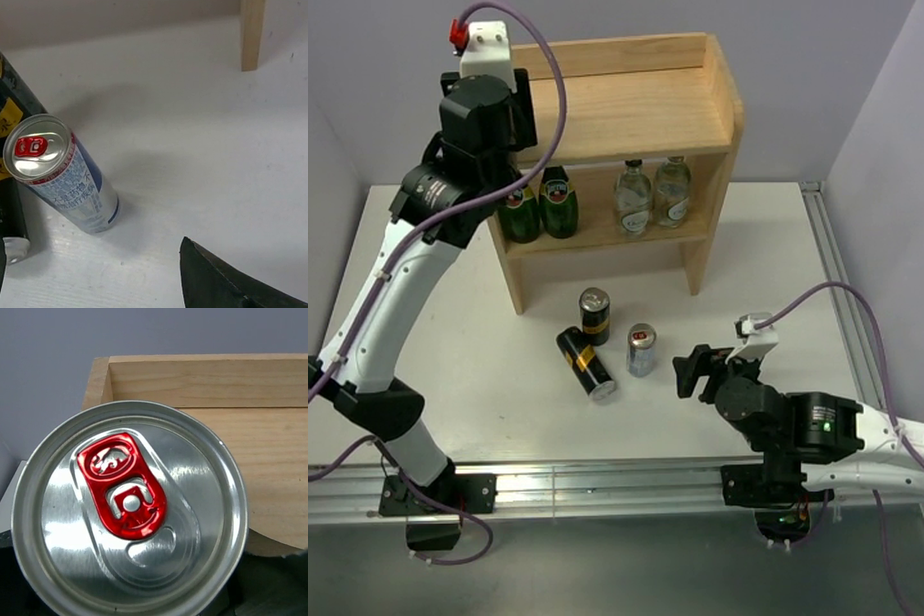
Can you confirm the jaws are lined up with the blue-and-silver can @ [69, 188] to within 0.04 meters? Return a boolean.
false

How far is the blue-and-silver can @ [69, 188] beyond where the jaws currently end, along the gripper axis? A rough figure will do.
0.10 meters

